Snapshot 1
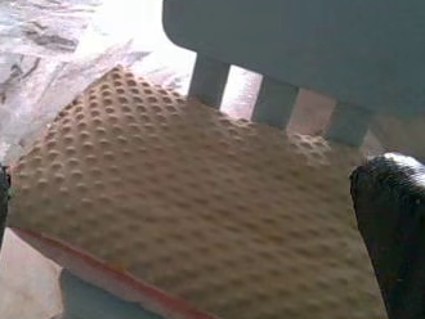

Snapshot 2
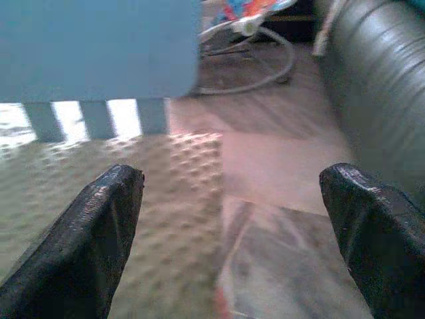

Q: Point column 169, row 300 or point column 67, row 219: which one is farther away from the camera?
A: point column 169, row 300
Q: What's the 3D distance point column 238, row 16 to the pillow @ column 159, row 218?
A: 1288mm
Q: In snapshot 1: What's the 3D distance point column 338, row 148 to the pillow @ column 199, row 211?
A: 206mm
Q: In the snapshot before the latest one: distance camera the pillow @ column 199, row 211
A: 538mm
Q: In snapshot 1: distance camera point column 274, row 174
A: 591mm
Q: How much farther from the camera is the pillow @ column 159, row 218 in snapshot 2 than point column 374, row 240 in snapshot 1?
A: 189mm
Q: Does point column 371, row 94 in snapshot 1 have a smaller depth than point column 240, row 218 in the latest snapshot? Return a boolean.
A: true
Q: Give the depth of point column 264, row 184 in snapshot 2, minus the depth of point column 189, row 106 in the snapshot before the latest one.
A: 201mm
